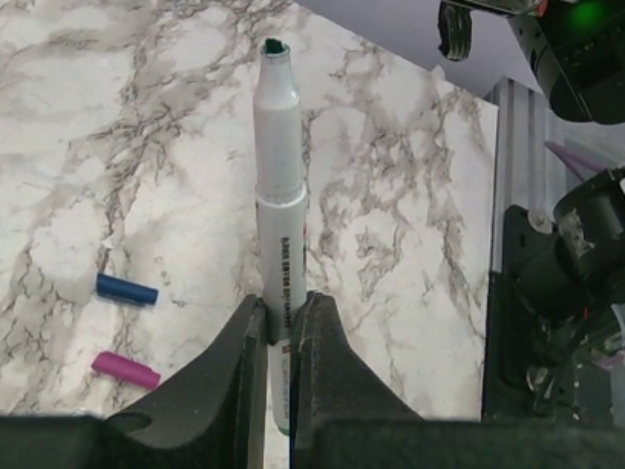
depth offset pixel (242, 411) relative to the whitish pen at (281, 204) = -0.028 m.
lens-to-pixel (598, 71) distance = 0.234 m.
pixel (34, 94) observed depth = 0.466 m.
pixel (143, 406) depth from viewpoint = 0.081 m.
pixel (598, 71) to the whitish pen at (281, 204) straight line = 0.181 m.
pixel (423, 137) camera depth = 0.624 m.
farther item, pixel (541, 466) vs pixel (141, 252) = Pixel (141, 252).
